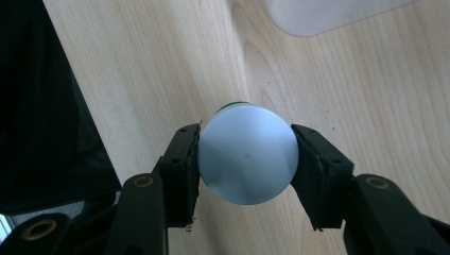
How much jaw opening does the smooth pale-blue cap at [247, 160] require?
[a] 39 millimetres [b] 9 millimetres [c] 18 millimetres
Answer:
a
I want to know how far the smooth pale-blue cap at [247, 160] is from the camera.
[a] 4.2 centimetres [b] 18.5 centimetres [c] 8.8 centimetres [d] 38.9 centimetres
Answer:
c
